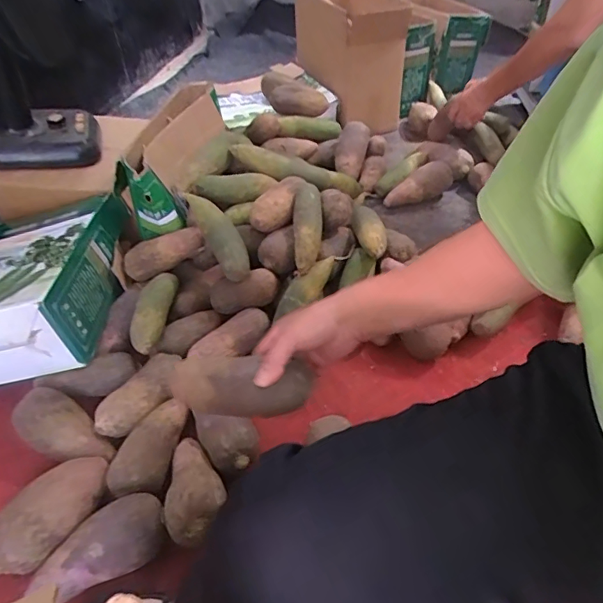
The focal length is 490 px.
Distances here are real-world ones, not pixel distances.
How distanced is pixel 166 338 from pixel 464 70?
1335 millimetres

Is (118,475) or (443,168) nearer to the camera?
(118,475)

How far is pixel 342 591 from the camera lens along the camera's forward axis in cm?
24.1

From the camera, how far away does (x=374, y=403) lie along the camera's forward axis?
79.6cm

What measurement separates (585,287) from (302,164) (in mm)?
974

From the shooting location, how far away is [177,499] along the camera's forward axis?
2.013 feet

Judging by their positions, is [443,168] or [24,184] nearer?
[24,184]

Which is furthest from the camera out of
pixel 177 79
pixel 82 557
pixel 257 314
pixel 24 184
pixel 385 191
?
pixel 177 79

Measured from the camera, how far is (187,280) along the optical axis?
3.169ft

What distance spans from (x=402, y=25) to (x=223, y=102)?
0.554 m

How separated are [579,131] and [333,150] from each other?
45.15 inches

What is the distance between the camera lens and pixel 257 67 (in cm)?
226.6

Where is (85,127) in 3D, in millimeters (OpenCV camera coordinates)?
(-513, -415, 1174)

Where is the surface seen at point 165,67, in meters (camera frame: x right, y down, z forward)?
(-0.572, -0.984, 2.074)

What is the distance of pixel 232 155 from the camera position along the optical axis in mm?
1038

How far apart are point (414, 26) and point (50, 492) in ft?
4.780

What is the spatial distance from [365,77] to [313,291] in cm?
80.0

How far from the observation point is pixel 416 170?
122.4cm

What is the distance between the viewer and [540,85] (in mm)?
1370

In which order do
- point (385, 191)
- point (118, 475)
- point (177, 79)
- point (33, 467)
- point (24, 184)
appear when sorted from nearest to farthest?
point (118, 475)
point (33, 467)
point (24, 184)
point (385, 191)
point (177, 79)

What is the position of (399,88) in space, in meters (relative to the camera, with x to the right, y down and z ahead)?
(0.295, -0.644, 1.488)

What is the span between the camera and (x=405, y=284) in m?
0.469

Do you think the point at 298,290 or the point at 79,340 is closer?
the point at 79,340
